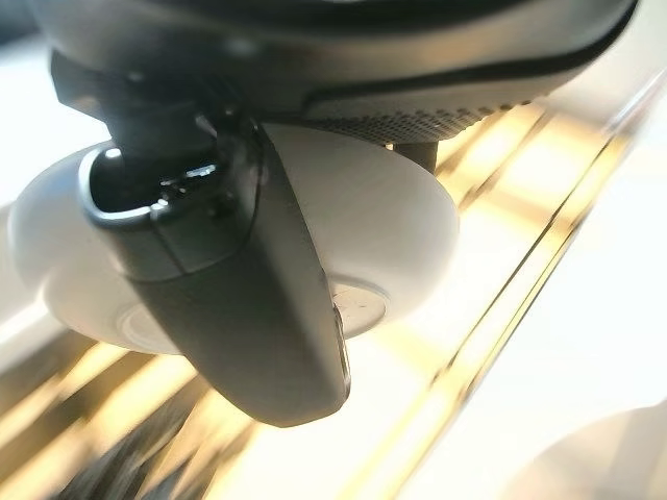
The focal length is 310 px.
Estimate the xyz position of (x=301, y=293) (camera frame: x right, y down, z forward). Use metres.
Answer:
(-0.008, 0.008, 0.077)

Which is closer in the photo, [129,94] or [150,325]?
[129,94]

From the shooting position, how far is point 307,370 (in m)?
0.092

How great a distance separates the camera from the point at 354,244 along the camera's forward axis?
0.310 ft

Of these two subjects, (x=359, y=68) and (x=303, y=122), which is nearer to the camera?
(x=359, y=68)

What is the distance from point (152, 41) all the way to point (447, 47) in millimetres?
39

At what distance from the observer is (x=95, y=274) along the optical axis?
0.329 ft

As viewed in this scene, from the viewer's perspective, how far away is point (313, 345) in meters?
0.088

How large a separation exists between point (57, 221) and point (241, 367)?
0.215 ft

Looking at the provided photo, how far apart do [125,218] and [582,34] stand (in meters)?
0.080

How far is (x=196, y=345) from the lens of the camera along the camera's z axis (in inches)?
3.04

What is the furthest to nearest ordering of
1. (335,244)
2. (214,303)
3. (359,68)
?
(335,244) → (214,303) → (359,68)

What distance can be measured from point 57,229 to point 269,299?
68mm

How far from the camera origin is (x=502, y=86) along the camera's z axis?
54 millimetres

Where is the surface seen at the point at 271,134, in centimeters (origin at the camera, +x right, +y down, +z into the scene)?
(-1.5, -3.0, 7.4)

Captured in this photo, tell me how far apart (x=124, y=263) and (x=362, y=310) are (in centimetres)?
7.9

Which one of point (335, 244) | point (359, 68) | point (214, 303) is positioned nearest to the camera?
point (359, 68)

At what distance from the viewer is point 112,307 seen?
0.112 meters

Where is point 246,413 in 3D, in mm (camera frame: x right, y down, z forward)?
(-29, 50, 105)

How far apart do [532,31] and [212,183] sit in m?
0.055

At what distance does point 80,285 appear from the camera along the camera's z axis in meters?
0.103

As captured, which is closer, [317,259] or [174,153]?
[174,153]

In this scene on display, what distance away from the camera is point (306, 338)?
0.085 metres
